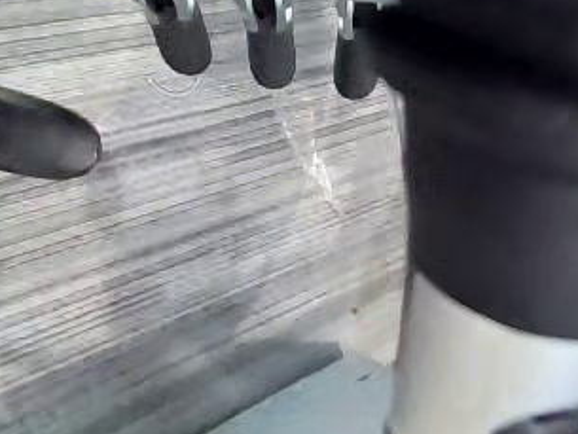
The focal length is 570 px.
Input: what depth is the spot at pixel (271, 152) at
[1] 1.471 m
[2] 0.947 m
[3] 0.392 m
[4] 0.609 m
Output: 4
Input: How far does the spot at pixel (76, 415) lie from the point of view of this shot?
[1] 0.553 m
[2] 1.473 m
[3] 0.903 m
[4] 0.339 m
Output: 1
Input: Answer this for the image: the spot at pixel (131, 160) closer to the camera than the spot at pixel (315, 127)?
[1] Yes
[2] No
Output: 1
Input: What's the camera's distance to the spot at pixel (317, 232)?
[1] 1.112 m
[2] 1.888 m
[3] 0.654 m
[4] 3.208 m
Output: 3
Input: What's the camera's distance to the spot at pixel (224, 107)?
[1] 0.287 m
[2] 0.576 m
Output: 2
